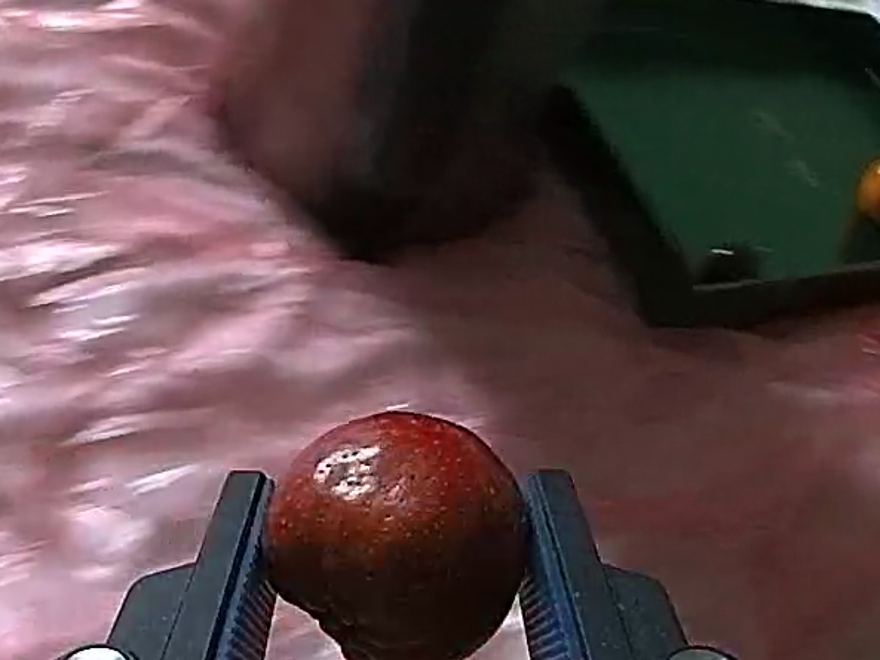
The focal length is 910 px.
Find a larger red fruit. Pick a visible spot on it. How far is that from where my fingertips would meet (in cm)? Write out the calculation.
Where the fingertips would meet: pixel (389, 500), depth: about 13.1 cm
Larger red fruit: pixel (396, 524), depth: about 9.9 cm
Forward = object depth - fingertip depth = 9.9 - 13.1 = -3.2 cm
Right of the fingertips: about 0.1 cm
Down from the fingertips: about -0.6 cm
Straight-line distance = sqrt(forward^2 + right^2 + down^2) = sqrt((-3.2)^2 + 0.1^2 + (-0.6)^2) = 3.3 cm
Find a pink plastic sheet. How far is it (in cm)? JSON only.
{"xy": [100, 236], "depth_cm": 31.7}
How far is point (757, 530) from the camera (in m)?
0.271
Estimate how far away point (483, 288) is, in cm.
35.2
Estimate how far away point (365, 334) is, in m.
0.316
